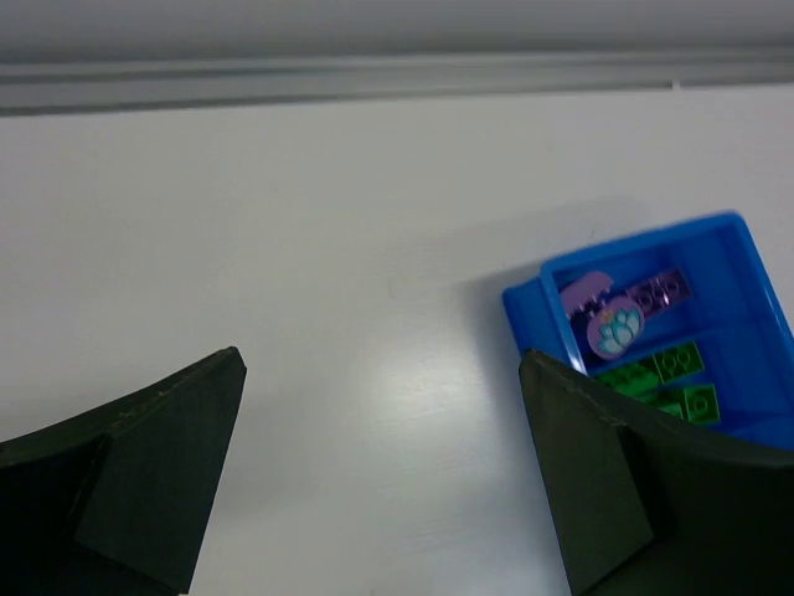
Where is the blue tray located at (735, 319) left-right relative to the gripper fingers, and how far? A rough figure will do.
For the blue tray located at (735, 319): 30 cm to the right.
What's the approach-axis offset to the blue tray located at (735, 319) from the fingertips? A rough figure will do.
Estimated 17 cm.
